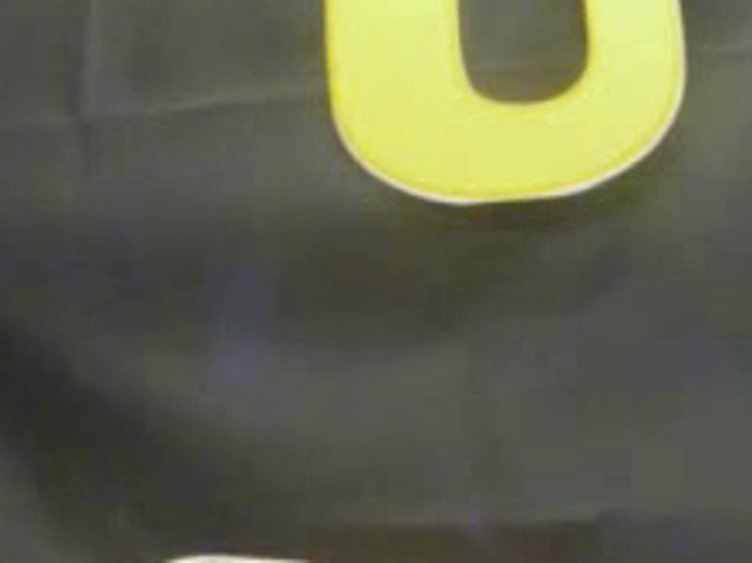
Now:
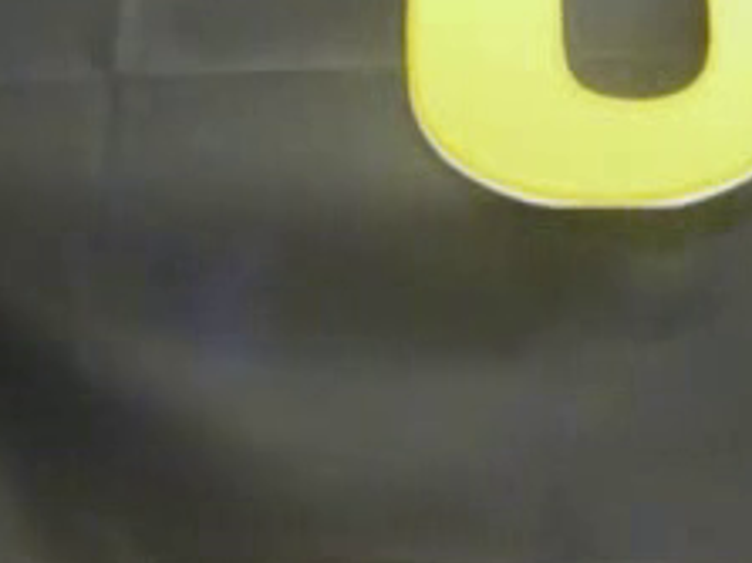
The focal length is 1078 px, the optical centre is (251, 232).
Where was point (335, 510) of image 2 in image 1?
[298, 483]
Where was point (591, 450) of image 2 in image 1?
[521, 416]
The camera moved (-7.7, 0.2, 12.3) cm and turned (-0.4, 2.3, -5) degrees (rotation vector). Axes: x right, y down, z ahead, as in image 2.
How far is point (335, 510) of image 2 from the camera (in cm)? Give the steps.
Same point in image 1: (298, 483)
Lens distortion: too large to triangulate
Depth by eye ≈ 81.1 cm
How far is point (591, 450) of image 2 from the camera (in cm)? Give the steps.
Same point in image 1: (521, 416)
Lens distortion: too large to triangulate
Depth by eye ≈ 75.3 cm
